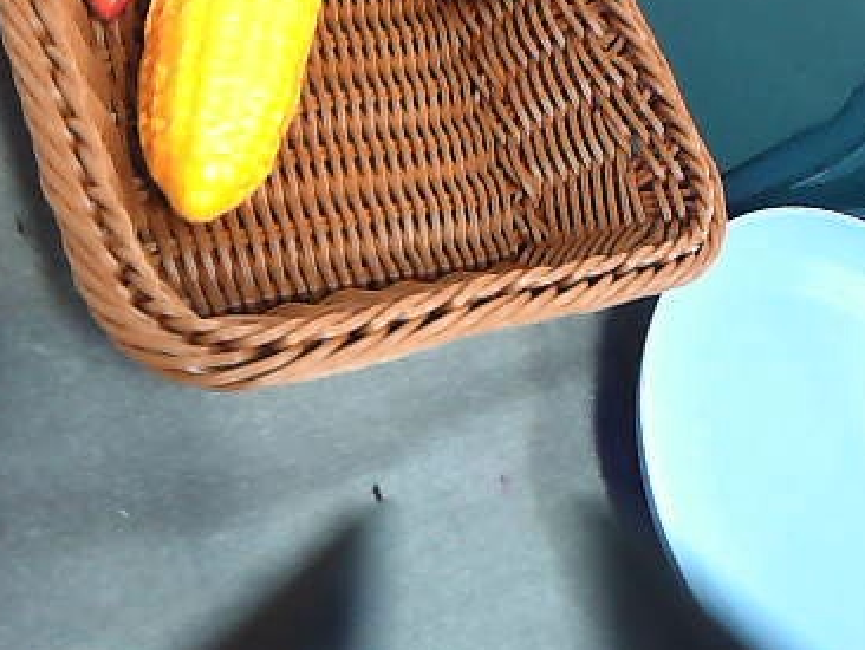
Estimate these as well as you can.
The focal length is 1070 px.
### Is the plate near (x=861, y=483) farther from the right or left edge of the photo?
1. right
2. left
2.

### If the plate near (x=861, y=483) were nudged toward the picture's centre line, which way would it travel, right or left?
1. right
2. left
2.

